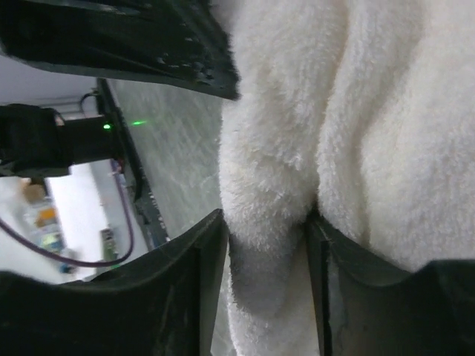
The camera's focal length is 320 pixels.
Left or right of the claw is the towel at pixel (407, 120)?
Easy: right.

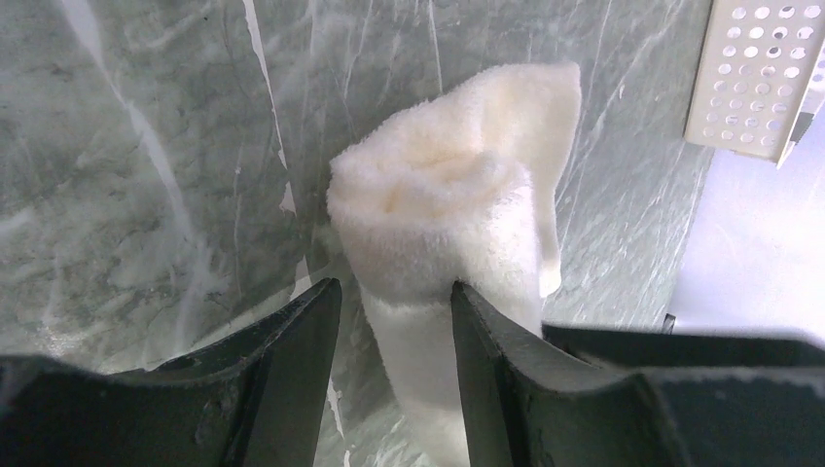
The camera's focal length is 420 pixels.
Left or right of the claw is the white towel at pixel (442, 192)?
Easy: right.

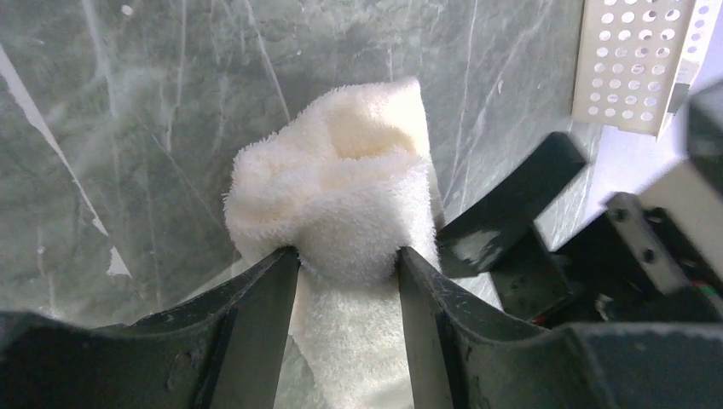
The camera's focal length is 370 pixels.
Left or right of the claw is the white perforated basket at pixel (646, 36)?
Easy: right.

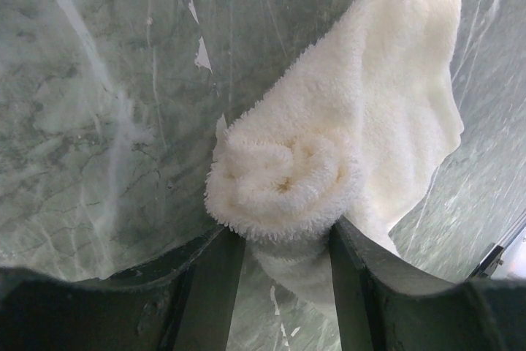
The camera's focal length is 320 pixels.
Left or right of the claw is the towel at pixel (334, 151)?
Easy: right.

